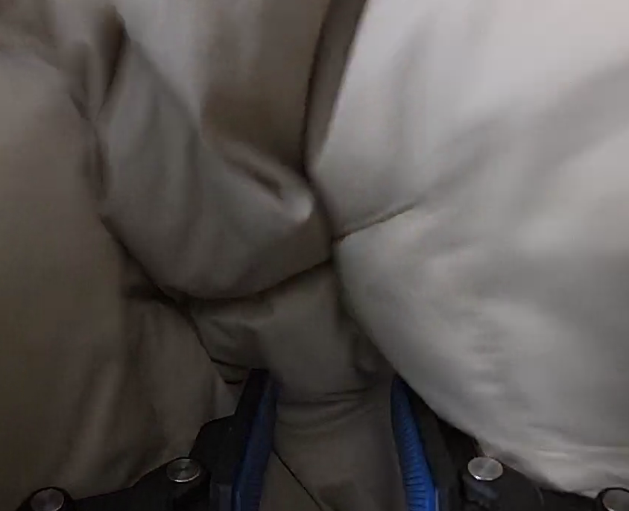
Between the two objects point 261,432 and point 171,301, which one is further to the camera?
point 171,301

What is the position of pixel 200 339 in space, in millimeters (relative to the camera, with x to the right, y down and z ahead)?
(-29, 21, 113)

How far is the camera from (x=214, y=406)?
0.358 feet

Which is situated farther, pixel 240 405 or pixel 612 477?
pixel 240 405

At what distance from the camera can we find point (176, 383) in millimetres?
107

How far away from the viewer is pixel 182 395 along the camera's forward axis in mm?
107

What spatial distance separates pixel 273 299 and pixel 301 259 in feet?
0.037

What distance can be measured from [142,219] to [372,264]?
0.175ft

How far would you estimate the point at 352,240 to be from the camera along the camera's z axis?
99 millimetres

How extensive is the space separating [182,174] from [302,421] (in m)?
0.067

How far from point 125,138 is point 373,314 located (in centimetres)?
6.8

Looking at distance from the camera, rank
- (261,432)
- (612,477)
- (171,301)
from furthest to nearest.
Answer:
(171,301) → (261,432) → (612,477)

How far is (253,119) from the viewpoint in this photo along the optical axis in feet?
0.299

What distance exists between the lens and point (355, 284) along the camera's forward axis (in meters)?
0.099

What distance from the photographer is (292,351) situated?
0.104m

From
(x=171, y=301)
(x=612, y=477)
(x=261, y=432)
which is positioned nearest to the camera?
(x=612, y=477)

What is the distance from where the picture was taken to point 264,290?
0.108 metres

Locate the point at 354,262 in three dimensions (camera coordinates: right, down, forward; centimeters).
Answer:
(0.9, 0.2, 9.8)

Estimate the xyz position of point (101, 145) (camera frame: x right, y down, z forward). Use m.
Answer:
(-0.051, -0.026, 0.100)

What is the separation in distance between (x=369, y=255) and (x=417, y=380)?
2.9 cm

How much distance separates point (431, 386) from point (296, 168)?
0.182 ft

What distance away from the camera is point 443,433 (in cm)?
8.3

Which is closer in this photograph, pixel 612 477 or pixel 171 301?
pixel 612 477
